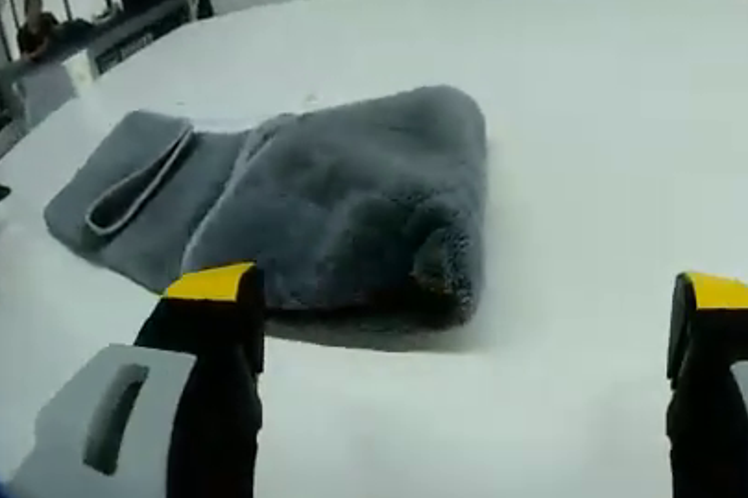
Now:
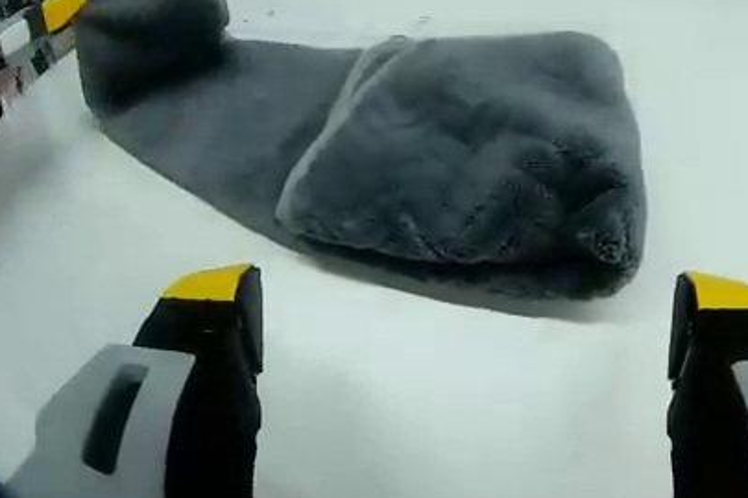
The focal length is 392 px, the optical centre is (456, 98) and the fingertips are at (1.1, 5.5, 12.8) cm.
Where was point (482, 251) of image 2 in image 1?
[338, 296]
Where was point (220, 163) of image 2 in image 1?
[136, 243]
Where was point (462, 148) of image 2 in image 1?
[318, 208]
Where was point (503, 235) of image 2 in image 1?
[352, 280]
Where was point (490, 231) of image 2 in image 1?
[341, 278]
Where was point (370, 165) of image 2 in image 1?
[247, 231]
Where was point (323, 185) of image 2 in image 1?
[211, 253]
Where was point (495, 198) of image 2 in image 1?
[342, 248]
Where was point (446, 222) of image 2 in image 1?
[304, 274]
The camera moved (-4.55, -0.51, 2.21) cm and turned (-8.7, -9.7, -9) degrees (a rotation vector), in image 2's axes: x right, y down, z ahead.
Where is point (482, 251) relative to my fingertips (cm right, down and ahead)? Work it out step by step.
Match in image 1: (338, 296)
Lens distortion: too large to triangulate
Depth ≈ 14.2 cm
Right of the camera ≈ 1.0 cm
Down from the camera ≈ 5.9 cm
Offset = (right, down, depth) − fingertips = (1.0, 5.9, 14.2) − (1.1, 5.5, 12.8) = (-0.1, 0.4, 1.4) cm
If I closed now, would that point be between the fingertips? maybe
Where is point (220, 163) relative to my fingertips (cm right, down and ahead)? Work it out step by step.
Match in image 1: (136, 243)
Lens distortion: too large to triangulate
Depth ≈ 21.8 cm
Right of the camera ≈ -15.3 cm
Down from the camera ≈ 4.2 cm
Offset = (right, down, depth) − fingertips = (-15.3, 4.2, 21.8) − (1.1, 5.5, 12.8) = (-16.4, -1.3, 9.0) cm
If I closed now, would that point be between the fingertips? no
